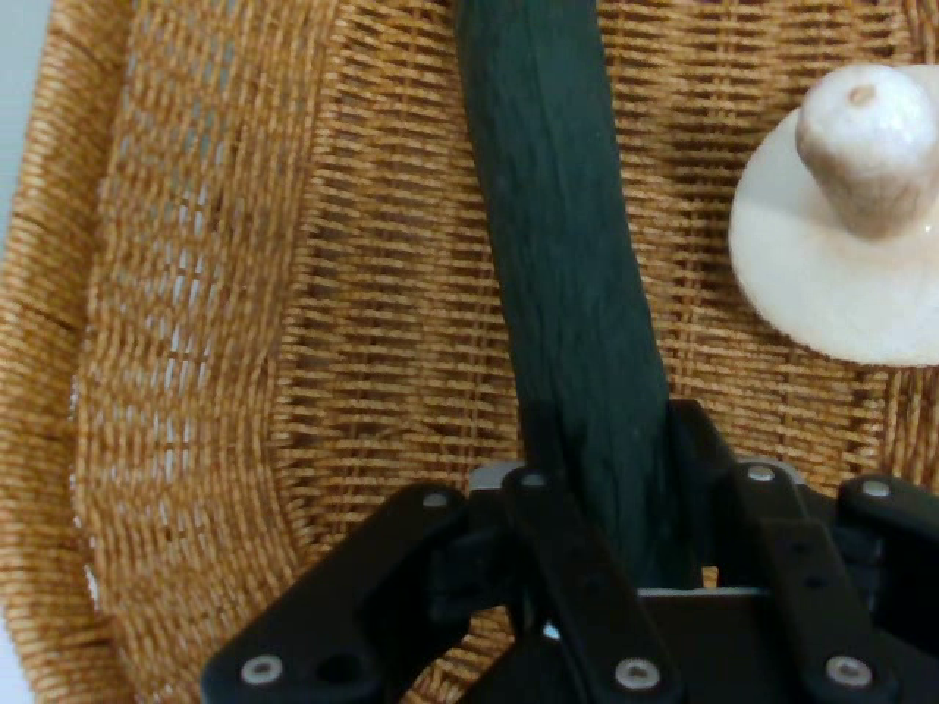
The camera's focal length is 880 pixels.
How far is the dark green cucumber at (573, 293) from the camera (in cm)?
19.0
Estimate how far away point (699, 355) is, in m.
0.246
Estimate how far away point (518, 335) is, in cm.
19.4
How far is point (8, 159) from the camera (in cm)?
28.2
